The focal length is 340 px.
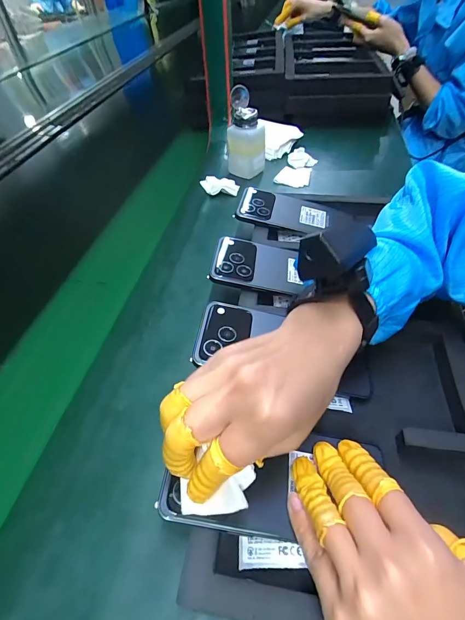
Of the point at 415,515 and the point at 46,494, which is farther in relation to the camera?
the point at 46,494

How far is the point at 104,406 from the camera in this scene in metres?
0.326

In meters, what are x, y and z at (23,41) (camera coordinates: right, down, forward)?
(-1.092, -1.404, 1.777)

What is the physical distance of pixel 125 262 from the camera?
2.116ft

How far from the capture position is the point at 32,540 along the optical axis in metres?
0.251

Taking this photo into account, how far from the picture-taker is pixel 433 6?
28.40 inches

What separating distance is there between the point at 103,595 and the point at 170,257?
1.185ft

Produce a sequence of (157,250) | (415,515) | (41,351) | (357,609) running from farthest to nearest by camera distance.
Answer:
(157,250)
(41,351)
(415,515)
(357,609)

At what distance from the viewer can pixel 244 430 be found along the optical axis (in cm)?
18.5

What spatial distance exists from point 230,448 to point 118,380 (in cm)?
19.5

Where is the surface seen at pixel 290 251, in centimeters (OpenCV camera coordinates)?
(7.1, -7.2, 41.7)

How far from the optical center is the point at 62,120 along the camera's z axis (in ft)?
2.797

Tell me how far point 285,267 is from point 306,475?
0.760 feet

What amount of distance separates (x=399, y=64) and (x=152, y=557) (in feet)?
3.348

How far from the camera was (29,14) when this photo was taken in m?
1.842

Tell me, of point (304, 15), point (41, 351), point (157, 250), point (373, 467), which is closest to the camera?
point (373, 467)

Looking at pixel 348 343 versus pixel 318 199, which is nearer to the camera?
pixel 348 343

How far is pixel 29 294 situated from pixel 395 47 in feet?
4.237

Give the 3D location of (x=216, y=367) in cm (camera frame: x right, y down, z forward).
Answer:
(-1.0, 3.5, 20.7)

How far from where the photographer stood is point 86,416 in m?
0.320

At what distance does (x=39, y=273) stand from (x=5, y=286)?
0.113 meters

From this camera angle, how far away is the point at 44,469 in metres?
0.285

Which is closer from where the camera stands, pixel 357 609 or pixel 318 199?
pixel 357 609
